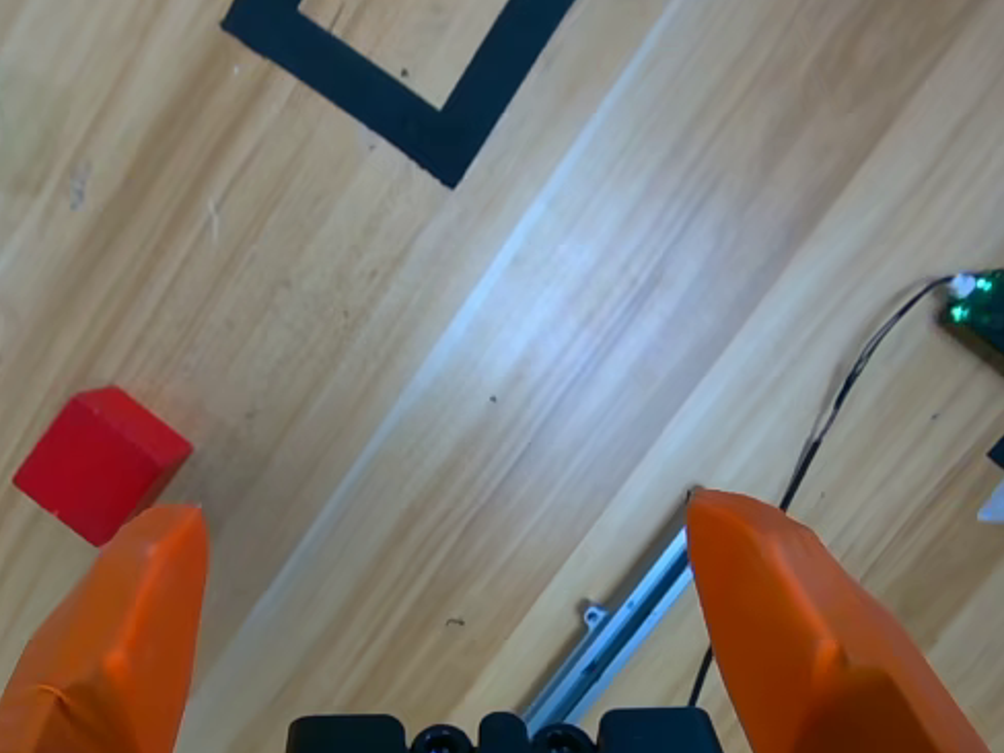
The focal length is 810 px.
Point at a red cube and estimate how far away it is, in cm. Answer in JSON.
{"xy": [103, 459], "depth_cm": 28.0}
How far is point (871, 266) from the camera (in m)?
0.300
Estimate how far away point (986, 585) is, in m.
0.321
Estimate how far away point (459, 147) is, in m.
0.297
